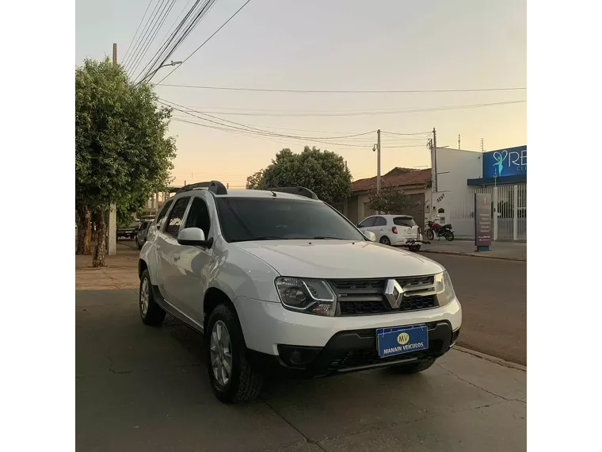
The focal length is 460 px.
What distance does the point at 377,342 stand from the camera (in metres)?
2.98

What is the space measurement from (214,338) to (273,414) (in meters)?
0.74

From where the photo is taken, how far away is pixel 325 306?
118 inches

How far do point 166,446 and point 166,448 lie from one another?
31 millimetres

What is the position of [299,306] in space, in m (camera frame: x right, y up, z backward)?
(-0.01, -0.53, -3.00)

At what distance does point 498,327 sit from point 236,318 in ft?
14.3

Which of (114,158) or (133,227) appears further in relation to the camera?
(133,227)

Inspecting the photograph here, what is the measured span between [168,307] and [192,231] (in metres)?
1.58

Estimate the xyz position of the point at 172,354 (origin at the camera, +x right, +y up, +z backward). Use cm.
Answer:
(-136, -135, -481)

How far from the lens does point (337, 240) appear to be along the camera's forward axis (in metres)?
4.25

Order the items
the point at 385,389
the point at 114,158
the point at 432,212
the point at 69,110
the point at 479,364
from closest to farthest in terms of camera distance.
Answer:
the point at 69,110 < the point at 385,389 < the point at 479,364 < the point at 114,158 < the point at 432,212

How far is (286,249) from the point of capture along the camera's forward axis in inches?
140

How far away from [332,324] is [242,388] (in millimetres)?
901

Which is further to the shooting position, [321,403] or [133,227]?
[133,227]

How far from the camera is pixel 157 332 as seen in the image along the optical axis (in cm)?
574

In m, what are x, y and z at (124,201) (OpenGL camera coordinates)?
(-5.12, 0.72, -13.26)

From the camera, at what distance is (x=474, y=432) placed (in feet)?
10.2

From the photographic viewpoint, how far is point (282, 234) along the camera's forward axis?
165 inches

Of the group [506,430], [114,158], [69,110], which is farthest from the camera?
[114,158]

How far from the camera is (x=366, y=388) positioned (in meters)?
3.87

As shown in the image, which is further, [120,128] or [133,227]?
[133,227]

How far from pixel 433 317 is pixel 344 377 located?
125 centimetres

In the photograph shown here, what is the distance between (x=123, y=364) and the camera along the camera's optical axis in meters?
4.46
